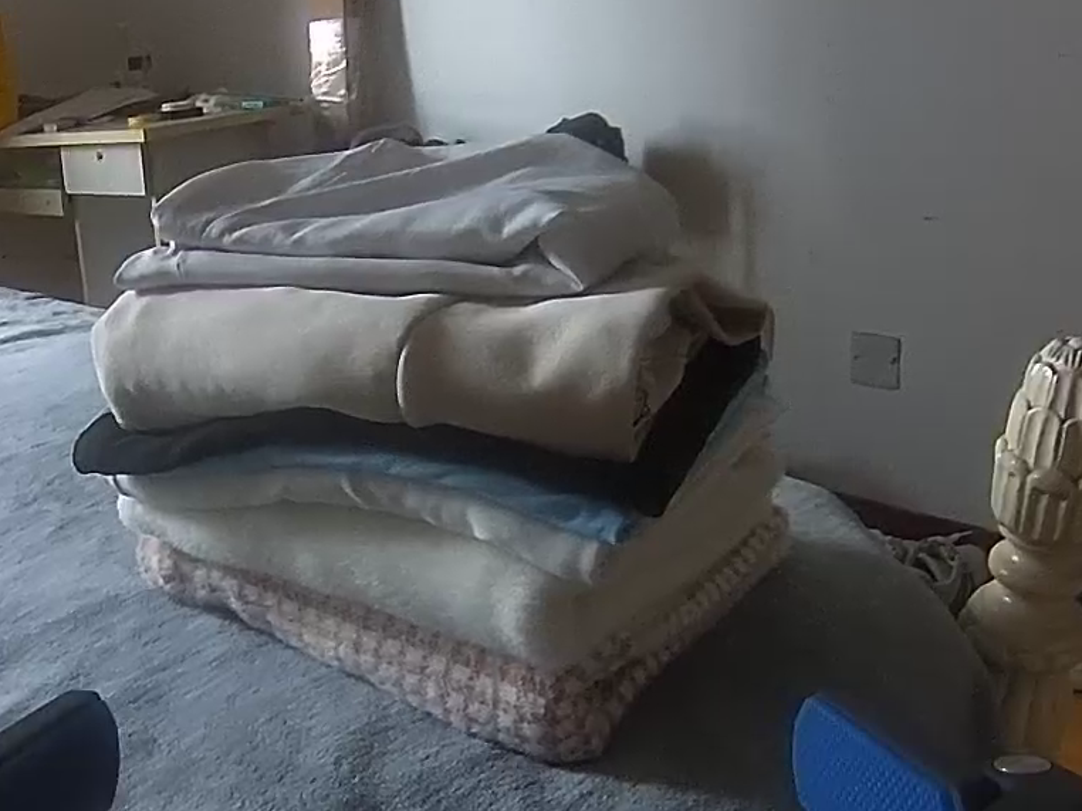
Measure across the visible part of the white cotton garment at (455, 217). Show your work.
Actual span ≈ 23.5 cm
Edges: (154, 230), (677, 209)
Span in pixels = sqrt((677 - 154)^2 + (230 - 209)^2) = 523 px
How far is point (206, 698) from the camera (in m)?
0.478
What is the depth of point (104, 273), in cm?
198.3
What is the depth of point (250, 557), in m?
0.475
